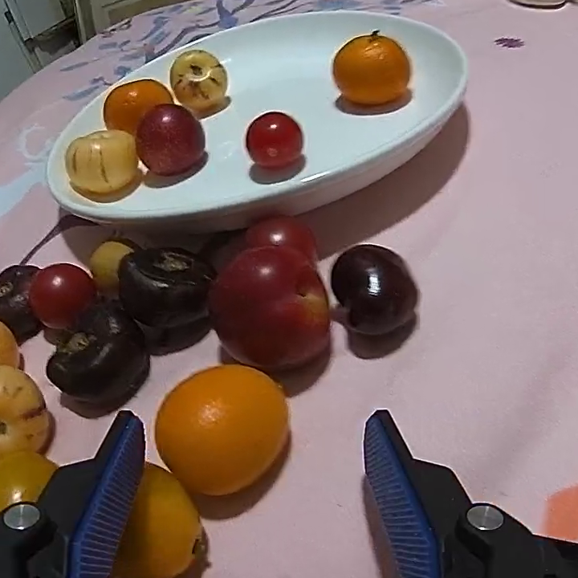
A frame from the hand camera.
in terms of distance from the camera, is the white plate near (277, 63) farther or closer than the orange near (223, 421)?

farther

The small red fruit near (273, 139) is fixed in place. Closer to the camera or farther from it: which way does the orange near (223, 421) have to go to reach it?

farther

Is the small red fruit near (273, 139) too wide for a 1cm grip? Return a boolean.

true

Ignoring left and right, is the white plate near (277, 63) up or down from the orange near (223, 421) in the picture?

up

